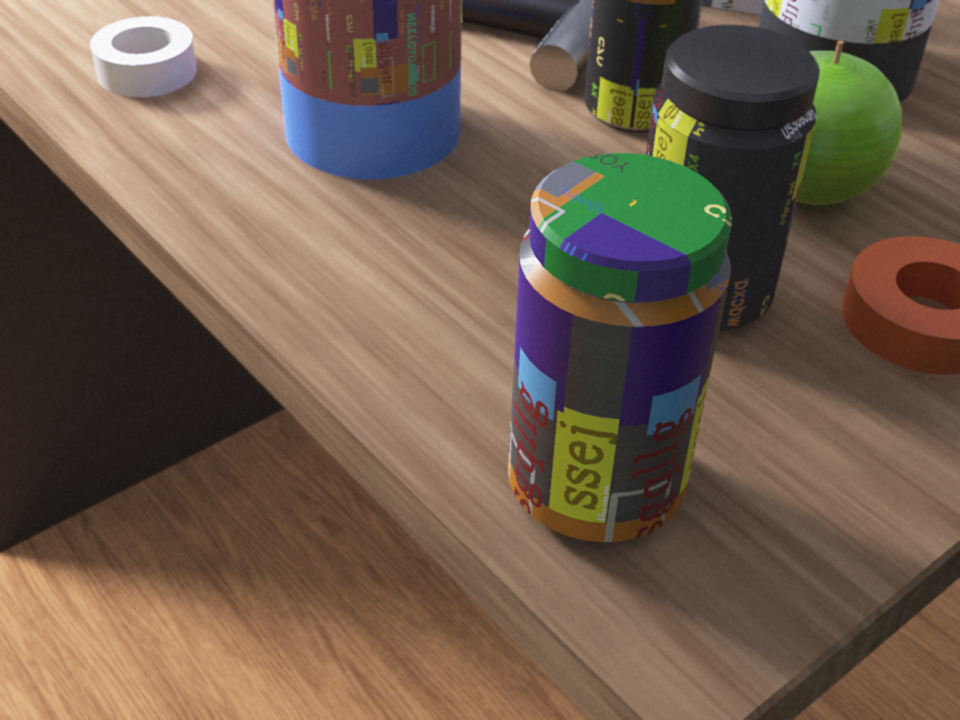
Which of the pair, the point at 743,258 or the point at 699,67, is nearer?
the point at 699,67

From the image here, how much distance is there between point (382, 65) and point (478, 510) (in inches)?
8.70

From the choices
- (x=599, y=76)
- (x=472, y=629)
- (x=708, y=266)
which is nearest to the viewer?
(x=708, y=266)

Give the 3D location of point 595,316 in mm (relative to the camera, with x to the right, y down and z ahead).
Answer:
(33, -13, 349)

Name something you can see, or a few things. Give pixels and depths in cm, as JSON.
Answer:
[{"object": "jar", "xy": [741, 142], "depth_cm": 43.8}]

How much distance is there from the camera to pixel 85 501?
156.1 centimetres

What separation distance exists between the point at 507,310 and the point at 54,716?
1.05 m

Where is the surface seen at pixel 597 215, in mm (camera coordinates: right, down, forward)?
(34, -42, 353)

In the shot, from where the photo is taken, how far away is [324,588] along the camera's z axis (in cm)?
148.5

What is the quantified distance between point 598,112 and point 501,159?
0.197 ft

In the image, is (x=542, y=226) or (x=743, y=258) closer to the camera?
(x=542, y=226)

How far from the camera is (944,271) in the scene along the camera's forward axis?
0.51m

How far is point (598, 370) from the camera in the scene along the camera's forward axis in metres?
0.36

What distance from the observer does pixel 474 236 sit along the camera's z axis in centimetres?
55.0

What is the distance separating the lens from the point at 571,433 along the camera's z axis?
1.254ft

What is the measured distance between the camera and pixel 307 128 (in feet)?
1.89

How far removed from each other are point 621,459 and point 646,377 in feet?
0.12

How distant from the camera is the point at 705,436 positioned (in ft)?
1.51
